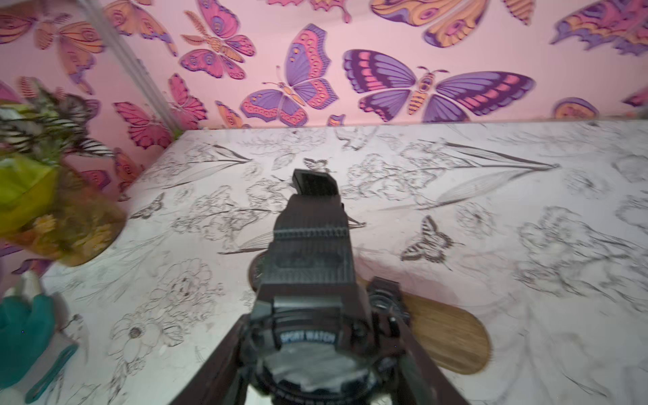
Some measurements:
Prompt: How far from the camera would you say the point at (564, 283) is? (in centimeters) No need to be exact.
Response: 28 cm

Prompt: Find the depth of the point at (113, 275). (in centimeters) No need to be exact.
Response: 44 cm

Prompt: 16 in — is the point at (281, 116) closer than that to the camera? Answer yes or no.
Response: no

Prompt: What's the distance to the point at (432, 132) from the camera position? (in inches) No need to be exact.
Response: 20 in

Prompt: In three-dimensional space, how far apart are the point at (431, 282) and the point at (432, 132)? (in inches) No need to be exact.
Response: 13 in

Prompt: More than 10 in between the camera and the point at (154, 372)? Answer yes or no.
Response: yes

